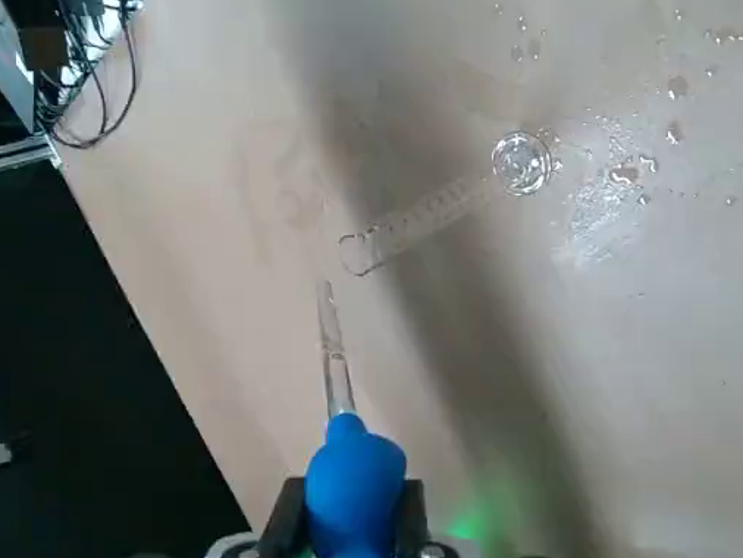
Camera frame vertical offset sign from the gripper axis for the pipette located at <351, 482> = up
